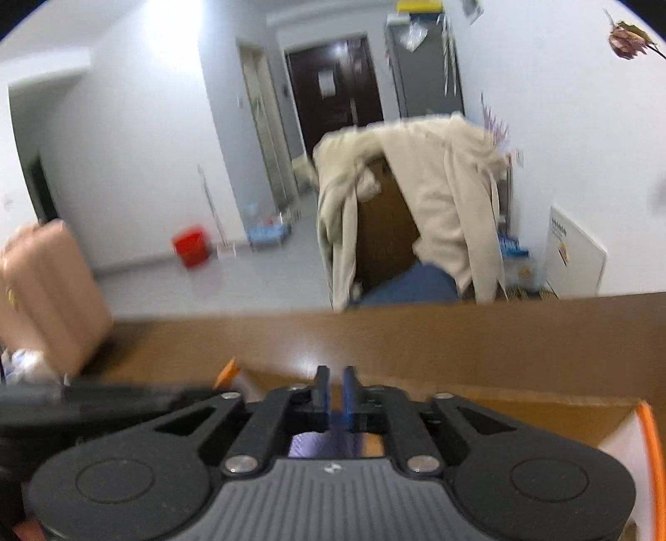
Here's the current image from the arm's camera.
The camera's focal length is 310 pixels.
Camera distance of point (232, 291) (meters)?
2.14 m.

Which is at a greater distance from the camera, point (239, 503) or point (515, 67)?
Point (515, 67).

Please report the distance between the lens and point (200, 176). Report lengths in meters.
2.33 m.

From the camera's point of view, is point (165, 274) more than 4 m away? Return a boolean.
False

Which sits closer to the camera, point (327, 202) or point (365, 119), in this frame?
Point (327, 202).

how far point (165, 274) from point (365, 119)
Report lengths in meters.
3.24 m.

